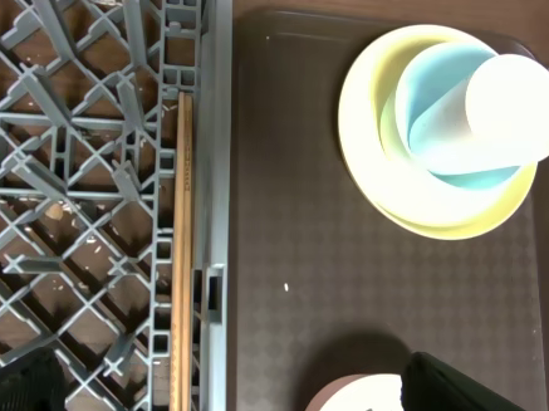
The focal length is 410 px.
<question>Estimate the distance between the fingertips and the light blue bowl at (446, 63).</question>
<answer>12.7 inches.</answer>
<question>Along the gripper's pointing direction, would the white cup at (490, 127) lie beyond a 6 inches advance?</question>
<answer>Yes.</answer>
<question>Relative to my gripper, is the white cup at (490, 127) on the left or the right?</question>
<answer>Right.</answer>
<question>Say whether I should move up or down, in my camera's view, to point at the white cup at (490, 127).</question>
<answer>Up.</answer>
